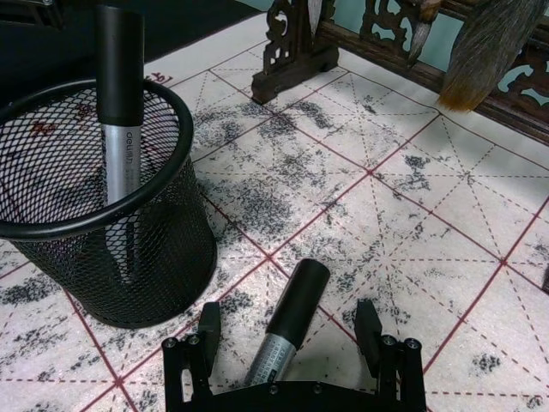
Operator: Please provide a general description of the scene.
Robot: A black mesh cup containing a marker stands on a pale, ink-stained mat with red grid lines, and another marker with a black cap lies between the dark jaws of a gripper. In the background, brushes hang from a carved dark wooden stand.
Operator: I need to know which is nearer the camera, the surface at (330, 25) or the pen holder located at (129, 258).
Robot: pen holder located at (129, 258)
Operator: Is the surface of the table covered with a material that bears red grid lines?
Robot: Yes, the pale covering is marked with red grid lines.
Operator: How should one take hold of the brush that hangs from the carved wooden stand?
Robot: By its handle, avoiding the bristles.
